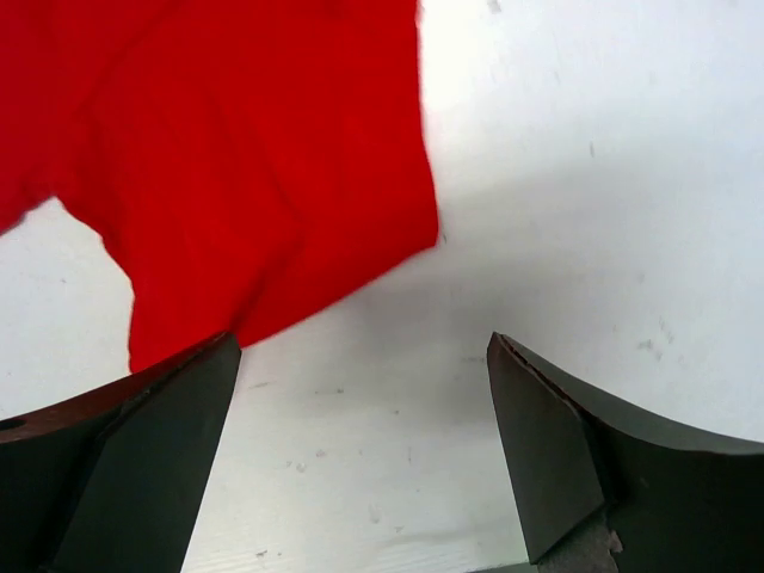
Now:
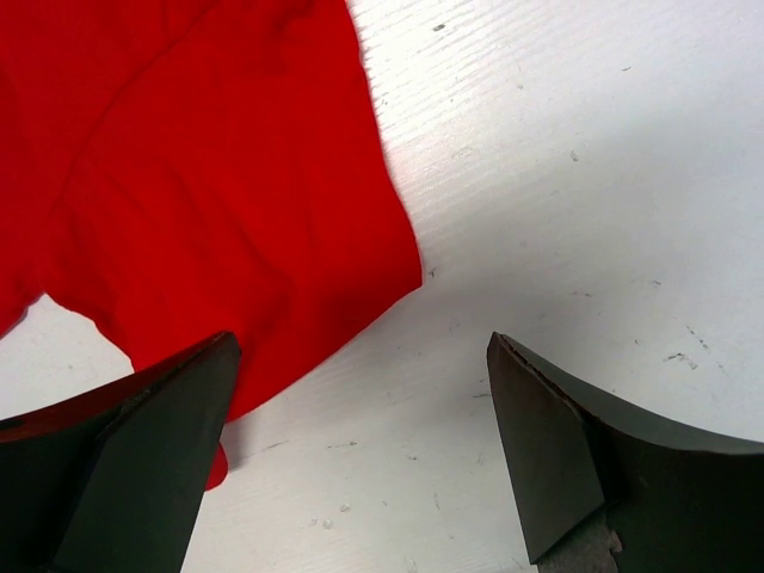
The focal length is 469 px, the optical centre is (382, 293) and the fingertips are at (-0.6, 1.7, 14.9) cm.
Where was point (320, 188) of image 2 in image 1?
[355, 137]
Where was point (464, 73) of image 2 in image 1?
[509, 51]
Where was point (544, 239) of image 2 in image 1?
[551, 222]
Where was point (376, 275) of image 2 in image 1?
[393, 230]
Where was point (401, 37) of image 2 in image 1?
[457, 6]
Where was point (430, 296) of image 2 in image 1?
[438, 258]
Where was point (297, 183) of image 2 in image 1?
[334, 129]
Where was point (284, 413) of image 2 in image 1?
[277, 354]
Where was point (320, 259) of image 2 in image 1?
[342, 207]
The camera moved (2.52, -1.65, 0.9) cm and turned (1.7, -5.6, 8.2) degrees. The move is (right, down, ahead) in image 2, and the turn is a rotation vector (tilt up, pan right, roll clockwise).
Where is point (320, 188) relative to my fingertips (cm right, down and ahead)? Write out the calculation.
In image 1: (355, 137)
Lens distortion: small
Corrected for the turn = (355, 137) rotated by (-1.7, 5.6, -8.2) degrees = (380, 155)
Parallax in x = 380 − 320 = 60 px
Pixels from centre = 380 − 382 = -2 px
Depth = (focal length × move right − pixels from centre × move ahead) ÷ parallax = (469 × 2.52 − (-2) × 0.9) ÷ 60 = (1181.88 − (-1.8)) ÷ 60 = 1183.68 ÷ 60 = 19.7 cm
Right of the camera = (x − centre x) × depth ÷ focal length = (320 − 382) × 19.7 ÷ 469 = -2.6 cm
Down from the camera = (y − centre y) × depth ÷ focal length = (188 − 293) × 19.7 ÷ 469 = -4.4 cm
From the fingertips = (right, down, depth) − fingertips = (-2.6, -4.4, 19.7) − (-0.6, 1.7, 14.9) = (-2.0, -6.1, 4.8) cm
Between the fingers? no
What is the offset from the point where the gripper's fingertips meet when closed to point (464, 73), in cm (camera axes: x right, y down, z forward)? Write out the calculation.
In image 1: (509, 51)
Lens distortion: small
Corrected for the turn = (509, 51) rotated by (-1.7, 5.6, -8.2) degrees = (521, 43)
Parallax in x = 521 − 464 = 57 px
Pixels from centre = 521 − 382 = 139 px
Depth = (focal length × move right − pixels from centre × move ahead) ÷ parallax = (469 × 2.52 − 139 × 0.9) ÷ 57 = (1181.88 − 125.1) ÷ 57 = 1056.78 ÷ 57 = 18.5 cm
Right of the camera = (x − centre x) × depth ÷ focal length = (464 − 382) × 18.5 ÷ 469 = 3.2 cm
Down from the camera = (y − centre y) × depth ÷ focal length = (73 − 293) × 18.5 ÷ 469 = -8.7 cm
From the fingertips = (right, down, depth) − fingertips = (3.2, -8.7, 18.5) − (-0.6, 1.7, 14.9) = (3.8, -10.4, 3.6) cm
Between the fingers? no
